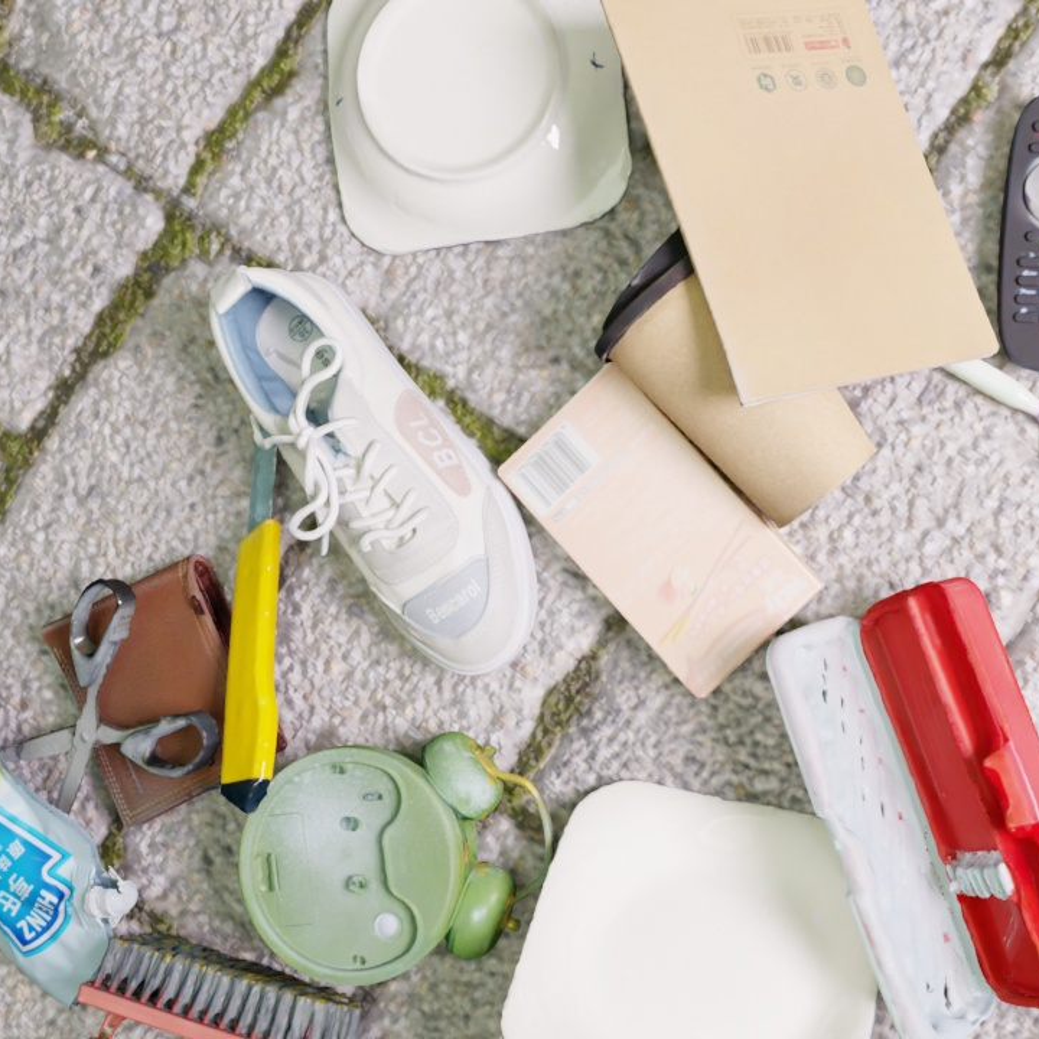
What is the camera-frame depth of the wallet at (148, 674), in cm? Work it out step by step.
Edge pixels: (98, 579), (192, 799)
True span across the line of sight ≈ 12.8 cm
Apparent span = √((192 - 98)² + (799 - 579)²) = 239 px
Focal length ≈ 1320 px
Depth = focal length × true span / apparent span = 1320 × 12.8 / 239 = 70.7 cm
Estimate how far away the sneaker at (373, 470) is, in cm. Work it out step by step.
Edge pixels: (212, 289), (520, 648)
True span across the line of sight ≈ 23.8 cm
Apparent span = √((520 - 212)² + (648 - 289)²) = 473 px
Depth = focal length × true span / apparent span = 1320 × 23.8 / 473 = 66.4 cm
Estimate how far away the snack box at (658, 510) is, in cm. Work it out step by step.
Edge pixels: (553, 415), (764, 643)
True span across the line of sight ≈ 15.7 cm
Apparent span = √((764 - 553)² + (643 - 415)²) = 311 px
Depth = focal length × true span / apparent span = 1320 × 15.7 / 311 = 66.6 cm
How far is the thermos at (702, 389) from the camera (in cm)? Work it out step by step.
Edge pixels: (631, 280), (835, 489)
True span across the line of sight ≈ 14.1 cm
Apparent span = √((835 - 631)² + (489 - 280)²) = 292 px
Depth = focal length × true span / apparent span = 1320 × 14.1 / 292 = 63.7 cm
